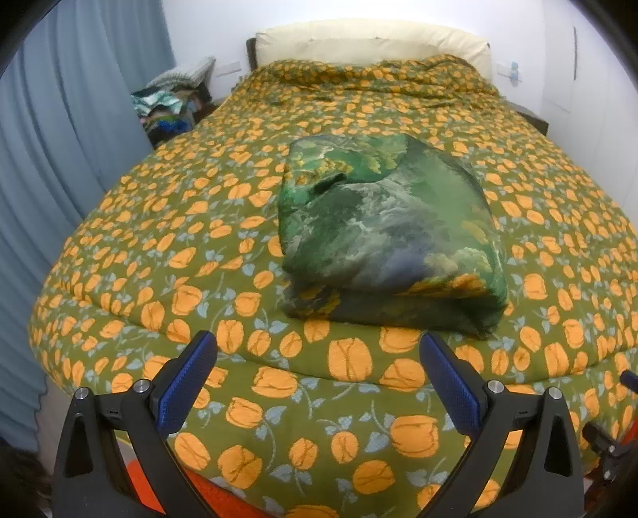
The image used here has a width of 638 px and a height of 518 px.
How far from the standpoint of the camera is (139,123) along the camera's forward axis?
1.139m

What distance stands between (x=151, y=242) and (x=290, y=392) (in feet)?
1.284

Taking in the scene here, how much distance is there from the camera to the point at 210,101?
5.381ft

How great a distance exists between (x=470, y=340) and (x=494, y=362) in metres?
0.043

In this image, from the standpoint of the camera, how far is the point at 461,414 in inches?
2.61

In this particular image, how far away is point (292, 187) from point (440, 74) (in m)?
1.462

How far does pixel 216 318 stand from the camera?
29.2cm

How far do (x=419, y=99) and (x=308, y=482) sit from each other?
1.363m

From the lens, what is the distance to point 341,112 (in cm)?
77.9

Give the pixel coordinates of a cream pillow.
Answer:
[371, 40]

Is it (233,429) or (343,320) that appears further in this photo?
(343,320)

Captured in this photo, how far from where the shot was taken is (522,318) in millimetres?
252

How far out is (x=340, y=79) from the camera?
3.404ft

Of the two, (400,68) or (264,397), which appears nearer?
(264,397)

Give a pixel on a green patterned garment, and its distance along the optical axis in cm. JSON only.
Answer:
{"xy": [388, 236], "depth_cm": 21.9}

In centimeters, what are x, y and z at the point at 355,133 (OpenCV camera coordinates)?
(11.0, -38.5, 62.2)

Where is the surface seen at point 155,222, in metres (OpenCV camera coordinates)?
(-0.354, -0.103, 0.455)

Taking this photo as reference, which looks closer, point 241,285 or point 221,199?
point 241,285

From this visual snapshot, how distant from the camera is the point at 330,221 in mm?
232
